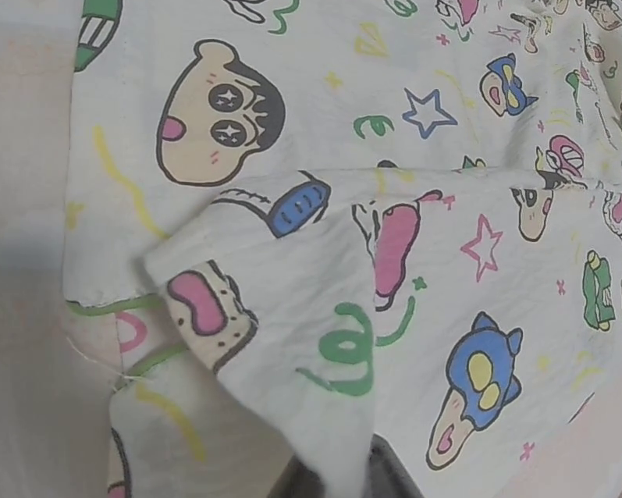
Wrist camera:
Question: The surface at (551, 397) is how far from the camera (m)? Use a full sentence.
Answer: The z-distance from the camera to the surface at (551, 397) is 0.144 m.

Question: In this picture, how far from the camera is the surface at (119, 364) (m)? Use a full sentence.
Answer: The z-distance from the camera to the surface at (119, 364) is 0.092 m.

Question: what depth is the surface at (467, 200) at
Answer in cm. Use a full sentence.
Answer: The camera is separated from the surface at (467, 200) by 13.7 cm.

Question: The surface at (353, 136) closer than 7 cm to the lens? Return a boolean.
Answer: False

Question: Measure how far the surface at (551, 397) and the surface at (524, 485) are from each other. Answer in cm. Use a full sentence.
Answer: The estimated distance from the surface at (524, 485) to the surface at (551, 397) is 4.1 cm.

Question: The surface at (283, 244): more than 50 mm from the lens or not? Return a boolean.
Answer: True

